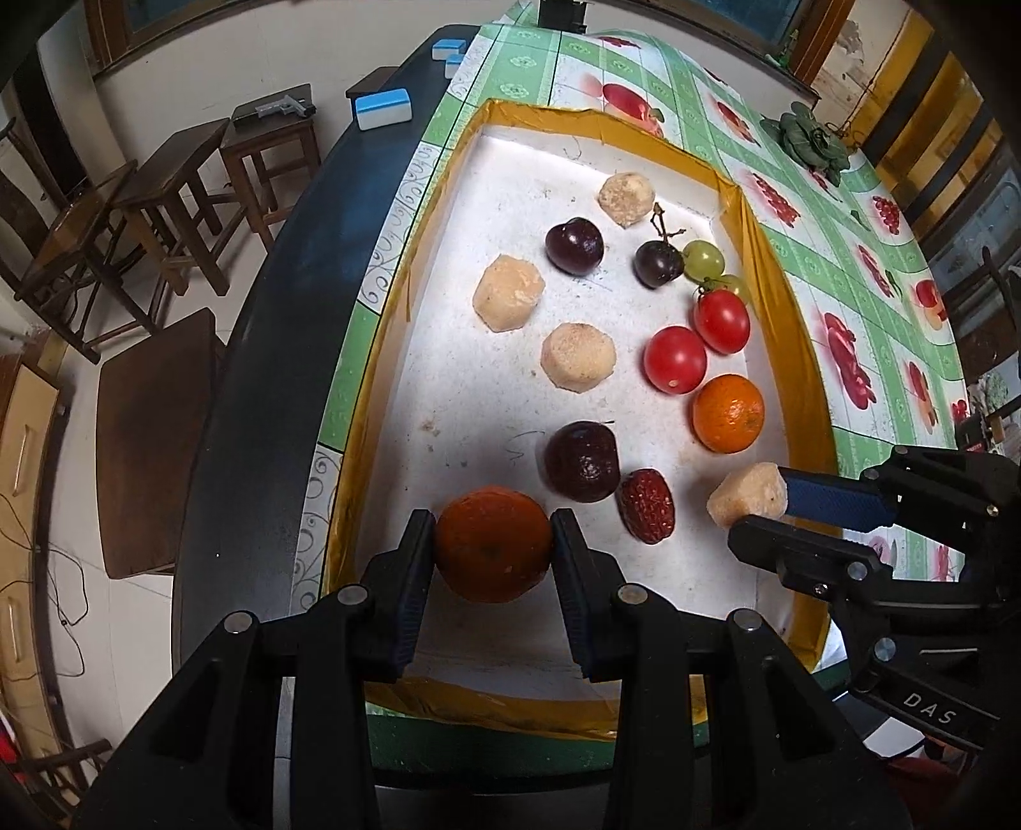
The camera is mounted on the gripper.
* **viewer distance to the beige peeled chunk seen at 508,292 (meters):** 0.15
